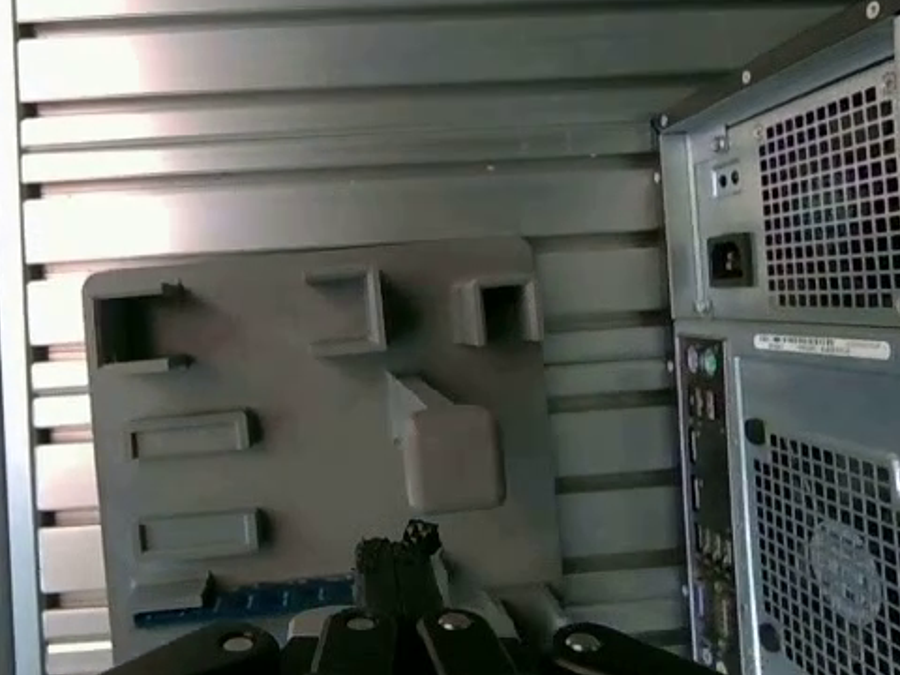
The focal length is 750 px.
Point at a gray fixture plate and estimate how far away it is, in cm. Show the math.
Position in the image: (317, 477)
Endpoints: (303, 253), (334, 572)
Apparent size = √((334 − 303)² + (572 − 253)²) = 321 px
True size ≈ 15.3 cm
Depth = focal length × true size / apparent size = 750 × 15.3 / 321 = 35.7 cm
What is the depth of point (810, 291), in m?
0.277
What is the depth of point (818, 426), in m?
0.256
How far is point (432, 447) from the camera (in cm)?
21.8
